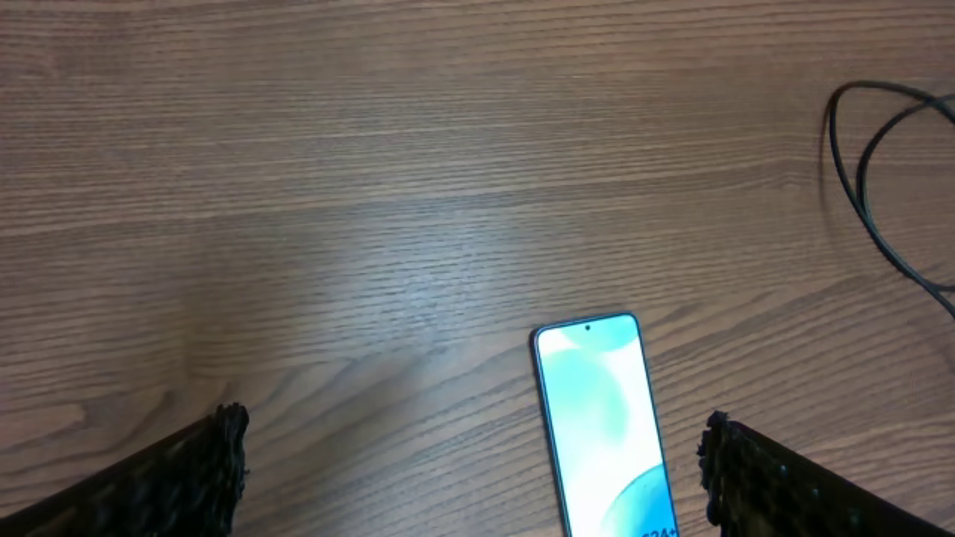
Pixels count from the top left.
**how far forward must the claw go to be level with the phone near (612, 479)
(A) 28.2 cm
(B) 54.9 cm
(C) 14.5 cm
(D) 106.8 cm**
(C) 14.5 cm

